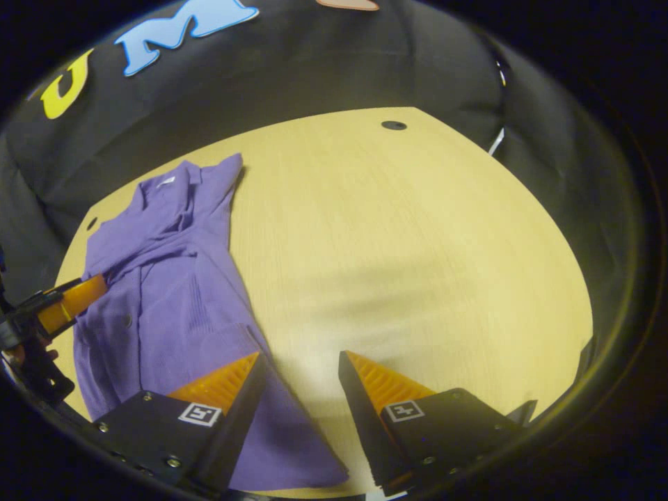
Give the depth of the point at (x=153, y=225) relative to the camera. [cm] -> 25 cm
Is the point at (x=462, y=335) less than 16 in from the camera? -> Yes
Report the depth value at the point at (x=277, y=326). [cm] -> 19 cm
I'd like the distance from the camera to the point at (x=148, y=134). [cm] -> 35 cm
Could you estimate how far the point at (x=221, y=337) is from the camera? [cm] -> 16 cm
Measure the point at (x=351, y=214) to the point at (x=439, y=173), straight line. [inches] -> 6 in
